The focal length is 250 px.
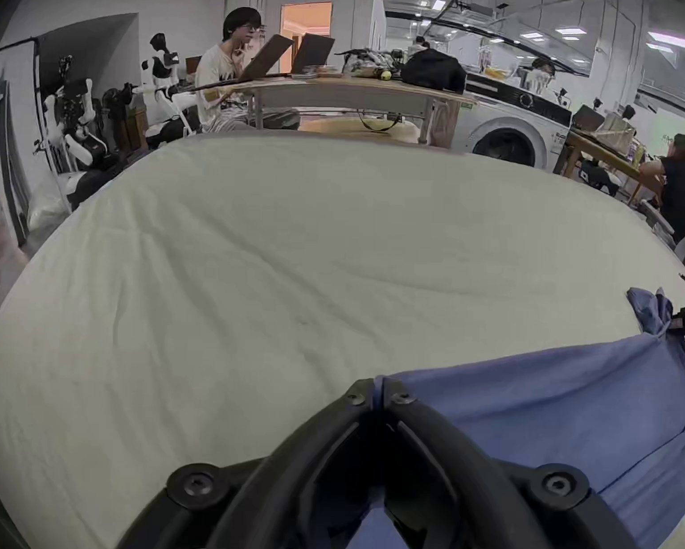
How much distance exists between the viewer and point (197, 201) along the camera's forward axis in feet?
1.25

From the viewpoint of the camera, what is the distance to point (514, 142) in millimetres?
891

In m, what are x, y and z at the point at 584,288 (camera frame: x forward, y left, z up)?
(0.259, -0.356, -0.024)

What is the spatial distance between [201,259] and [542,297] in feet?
1.40

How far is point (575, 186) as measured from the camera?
2.048 ft

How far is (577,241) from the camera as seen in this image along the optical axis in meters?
0.35

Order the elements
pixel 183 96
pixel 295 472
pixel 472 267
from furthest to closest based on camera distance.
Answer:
pixel 183 96 → pixel 472 267 → pixel 295 472

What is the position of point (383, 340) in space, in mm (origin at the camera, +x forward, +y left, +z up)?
(216, -35, -58)

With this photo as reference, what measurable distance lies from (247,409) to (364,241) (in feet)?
0.75

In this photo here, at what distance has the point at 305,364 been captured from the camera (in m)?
0.20

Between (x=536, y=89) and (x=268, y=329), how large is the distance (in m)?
1.42

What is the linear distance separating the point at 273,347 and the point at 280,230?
16.8cm

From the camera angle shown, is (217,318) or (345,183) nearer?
(217,318)

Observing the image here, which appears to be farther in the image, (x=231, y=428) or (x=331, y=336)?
(x=331, y=336)

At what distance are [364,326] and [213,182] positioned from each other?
408mm

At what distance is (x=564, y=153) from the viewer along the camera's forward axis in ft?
2.76

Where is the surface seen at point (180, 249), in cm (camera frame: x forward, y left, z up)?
(29.4, 21.6, 3.2)

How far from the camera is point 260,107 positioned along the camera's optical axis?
3.105 ft

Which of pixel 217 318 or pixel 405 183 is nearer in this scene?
pixel 217 318

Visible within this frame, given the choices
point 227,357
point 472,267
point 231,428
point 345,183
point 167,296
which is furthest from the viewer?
point 345,183

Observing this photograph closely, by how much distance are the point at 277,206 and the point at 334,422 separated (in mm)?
340

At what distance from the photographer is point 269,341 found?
214 millimetres

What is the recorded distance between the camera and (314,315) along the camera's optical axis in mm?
234
